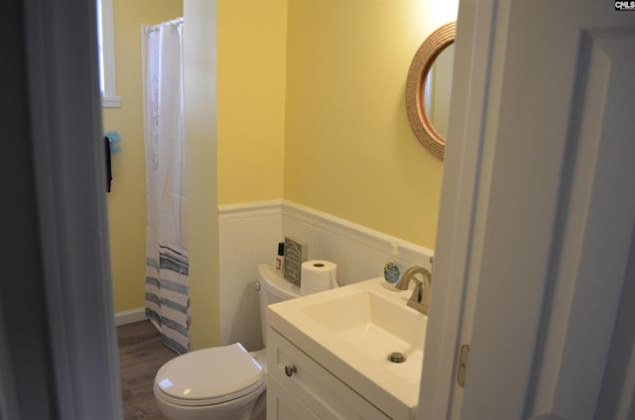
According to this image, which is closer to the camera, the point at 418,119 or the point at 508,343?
the point at 508,343

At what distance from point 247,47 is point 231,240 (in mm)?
866

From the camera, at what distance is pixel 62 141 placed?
300 millimetres

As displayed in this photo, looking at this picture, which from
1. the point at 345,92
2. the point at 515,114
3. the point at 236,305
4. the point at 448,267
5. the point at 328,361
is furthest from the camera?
the point at 236,305

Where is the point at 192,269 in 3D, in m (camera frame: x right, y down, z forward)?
(-0.64, 0.31, 2.46)

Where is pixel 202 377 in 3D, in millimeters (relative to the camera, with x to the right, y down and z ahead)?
(-436, 640, 1825)

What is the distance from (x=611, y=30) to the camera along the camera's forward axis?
0.67m

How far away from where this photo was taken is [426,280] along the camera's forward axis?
1.54m

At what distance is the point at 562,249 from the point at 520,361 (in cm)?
21

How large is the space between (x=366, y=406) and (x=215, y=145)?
1326mm

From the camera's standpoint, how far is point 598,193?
71cm

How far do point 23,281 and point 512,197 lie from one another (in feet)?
2.32

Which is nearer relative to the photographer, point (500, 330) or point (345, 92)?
point (500, 330)

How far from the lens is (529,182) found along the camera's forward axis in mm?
766

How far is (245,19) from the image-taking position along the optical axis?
2.06 m

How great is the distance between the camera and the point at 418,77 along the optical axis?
1608mm

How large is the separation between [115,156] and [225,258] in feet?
3.86

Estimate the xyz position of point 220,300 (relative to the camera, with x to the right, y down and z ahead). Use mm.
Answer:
(-451, 423, 2232)

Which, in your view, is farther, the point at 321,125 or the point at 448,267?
the point at 321,125

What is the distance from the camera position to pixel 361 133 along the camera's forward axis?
6.19 ft

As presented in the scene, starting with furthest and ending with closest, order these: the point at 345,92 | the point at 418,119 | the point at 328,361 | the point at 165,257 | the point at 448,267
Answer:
the point at 165,257, the point at 345,92, the point at 418,119, the point at 328,361, the point at 448,267

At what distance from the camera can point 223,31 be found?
201 cm

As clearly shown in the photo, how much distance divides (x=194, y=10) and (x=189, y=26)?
9 centimetres
